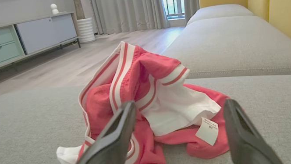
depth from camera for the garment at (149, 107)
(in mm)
274mm or so.
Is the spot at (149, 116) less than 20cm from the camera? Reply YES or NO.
NO
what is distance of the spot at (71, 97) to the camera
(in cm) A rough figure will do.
I'd say 51cm.
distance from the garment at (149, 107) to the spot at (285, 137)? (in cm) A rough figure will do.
It's about 18cm.
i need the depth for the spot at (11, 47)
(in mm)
It's 2314mm away.
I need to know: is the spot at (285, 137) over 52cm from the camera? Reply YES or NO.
NO
